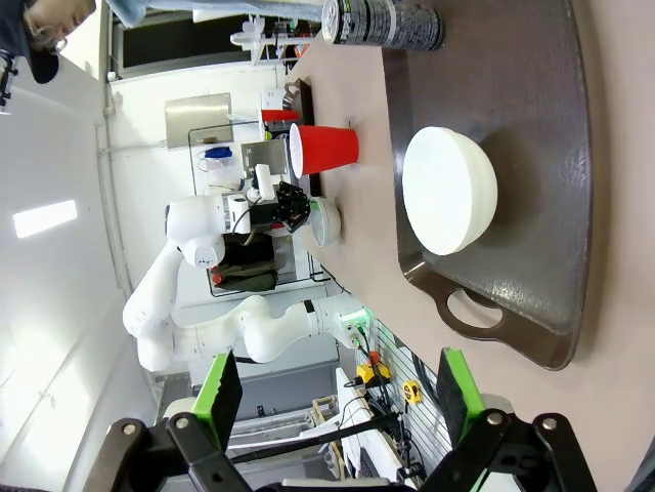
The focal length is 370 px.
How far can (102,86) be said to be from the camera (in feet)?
10.353

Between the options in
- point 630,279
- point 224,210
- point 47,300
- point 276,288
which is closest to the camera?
point 630,279

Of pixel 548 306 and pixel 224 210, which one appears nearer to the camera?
pixel 548 306

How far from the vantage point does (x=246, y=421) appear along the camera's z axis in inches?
160.59

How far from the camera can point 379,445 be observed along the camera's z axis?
106.0 centimetres

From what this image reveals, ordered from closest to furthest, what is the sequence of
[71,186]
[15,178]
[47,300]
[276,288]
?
[15,178], [47,300], [71,186], [276,288]

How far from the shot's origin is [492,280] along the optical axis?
33.6cm

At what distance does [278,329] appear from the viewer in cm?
106.5

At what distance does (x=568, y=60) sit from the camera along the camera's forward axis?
0.196 metres

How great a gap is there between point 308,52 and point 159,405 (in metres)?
4.518

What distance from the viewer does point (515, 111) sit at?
0.861ft

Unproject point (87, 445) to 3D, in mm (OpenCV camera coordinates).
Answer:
(-1869, 1481, 2174)

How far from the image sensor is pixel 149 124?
3536 millimetres

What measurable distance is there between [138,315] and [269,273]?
11.530 ft

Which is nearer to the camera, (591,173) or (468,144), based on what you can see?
(591,173)

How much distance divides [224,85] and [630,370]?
4245 mm

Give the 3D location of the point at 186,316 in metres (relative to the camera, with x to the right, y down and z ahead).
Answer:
(-1.713, 0.750, 4.237)

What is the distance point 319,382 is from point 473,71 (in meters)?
4.906

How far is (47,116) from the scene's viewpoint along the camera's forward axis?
6.996 feet

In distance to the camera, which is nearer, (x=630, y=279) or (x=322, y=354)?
(x=630, y=279)

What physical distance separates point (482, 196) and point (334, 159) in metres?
0.394

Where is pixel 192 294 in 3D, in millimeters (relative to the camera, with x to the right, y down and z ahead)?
(-1612, 482, 4211)

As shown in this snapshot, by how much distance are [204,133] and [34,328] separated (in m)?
2.674
